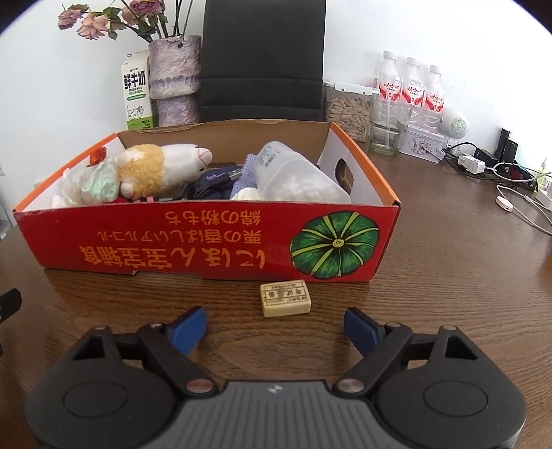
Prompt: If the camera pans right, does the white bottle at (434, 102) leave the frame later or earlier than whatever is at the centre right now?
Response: later

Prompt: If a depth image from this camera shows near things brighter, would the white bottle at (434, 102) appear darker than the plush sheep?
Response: yes

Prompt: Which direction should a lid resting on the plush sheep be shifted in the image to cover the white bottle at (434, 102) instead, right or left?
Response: right

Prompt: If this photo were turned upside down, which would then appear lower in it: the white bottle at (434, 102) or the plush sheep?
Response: the white bottle

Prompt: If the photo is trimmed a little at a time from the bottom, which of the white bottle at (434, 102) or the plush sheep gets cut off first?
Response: the plush sheep

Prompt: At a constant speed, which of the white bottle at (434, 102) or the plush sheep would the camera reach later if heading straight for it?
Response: the white bottle

